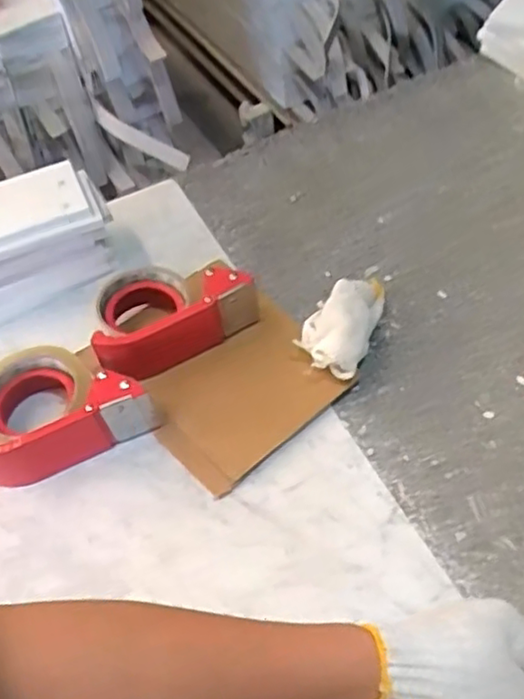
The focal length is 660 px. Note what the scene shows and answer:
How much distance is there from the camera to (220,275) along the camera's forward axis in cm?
56.7

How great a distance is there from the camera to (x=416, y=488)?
0.527 meters

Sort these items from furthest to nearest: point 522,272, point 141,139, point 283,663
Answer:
point 141,139 > point 522,272 > point 283,663

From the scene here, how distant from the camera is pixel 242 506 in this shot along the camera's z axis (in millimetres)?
515

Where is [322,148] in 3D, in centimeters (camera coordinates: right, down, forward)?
(7.2, -24.1, 79.6)

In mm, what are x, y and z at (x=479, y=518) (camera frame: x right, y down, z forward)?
(168, 131, 510)

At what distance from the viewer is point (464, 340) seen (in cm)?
61.5

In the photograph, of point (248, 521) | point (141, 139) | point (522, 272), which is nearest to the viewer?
point (248, 521)

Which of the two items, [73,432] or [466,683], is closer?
[466,683]

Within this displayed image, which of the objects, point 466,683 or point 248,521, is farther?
point 248,521

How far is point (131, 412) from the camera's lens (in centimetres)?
55.6

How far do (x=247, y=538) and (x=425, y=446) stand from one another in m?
0.168

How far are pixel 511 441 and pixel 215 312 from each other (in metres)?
0.273

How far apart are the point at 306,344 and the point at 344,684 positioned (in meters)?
0.286

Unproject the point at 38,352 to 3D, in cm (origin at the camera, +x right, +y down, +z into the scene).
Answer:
(-19.1, 0.2, 56.2)

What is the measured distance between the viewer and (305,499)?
51.5cm

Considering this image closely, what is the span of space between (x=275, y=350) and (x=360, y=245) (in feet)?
0.599

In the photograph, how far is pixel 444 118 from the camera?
83.8cm

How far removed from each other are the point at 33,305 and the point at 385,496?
383 mm

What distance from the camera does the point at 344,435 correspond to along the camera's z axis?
0.549m

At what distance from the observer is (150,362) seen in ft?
1.881

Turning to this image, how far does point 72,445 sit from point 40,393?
0.235ft

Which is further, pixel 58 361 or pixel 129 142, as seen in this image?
pixel 129 142
